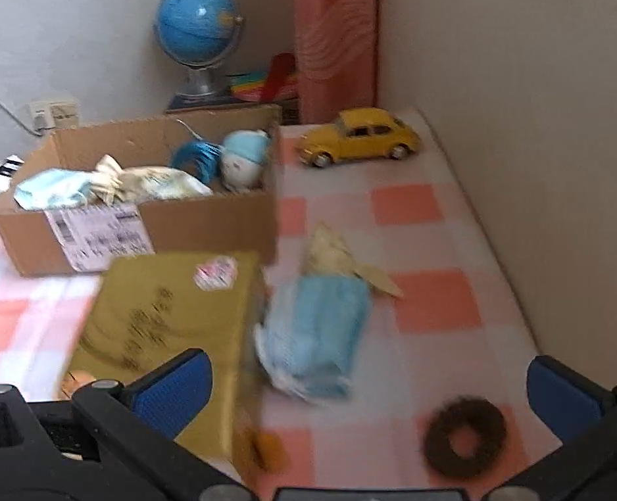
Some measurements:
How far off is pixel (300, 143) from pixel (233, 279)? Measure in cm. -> Somewhere around 25.2 centimetres.
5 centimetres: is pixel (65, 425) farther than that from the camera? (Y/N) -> Y
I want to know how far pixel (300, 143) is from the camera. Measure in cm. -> Estimated at 47.8 centimetres.
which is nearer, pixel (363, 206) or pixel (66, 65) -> Pixel (363, 206) is nearer.
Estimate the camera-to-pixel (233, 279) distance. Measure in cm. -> Its depth is about 25.9 centimetres.
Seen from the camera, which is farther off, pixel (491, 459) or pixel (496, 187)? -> Pixel (496, 187), I'd say.
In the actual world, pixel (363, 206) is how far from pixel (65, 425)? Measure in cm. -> I get 34.6 centimetres.
